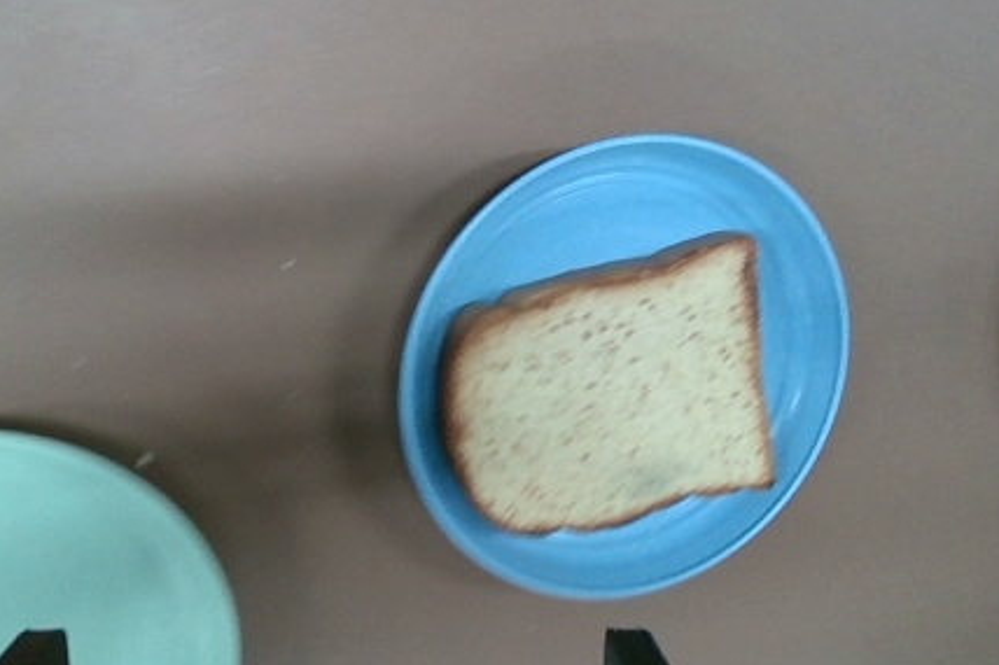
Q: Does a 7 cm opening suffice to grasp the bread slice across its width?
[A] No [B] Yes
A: [A]
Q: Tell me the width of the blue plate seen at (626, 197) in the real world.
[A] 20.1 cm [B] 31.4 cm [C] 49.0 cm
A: [A]
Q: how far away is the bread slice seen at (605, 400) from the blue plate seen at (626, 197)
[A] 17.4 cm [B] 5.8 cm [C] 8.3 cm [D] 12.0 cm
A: [C]
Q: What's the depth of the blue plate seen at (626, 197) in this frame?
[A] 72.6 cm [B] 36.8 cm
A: [B]
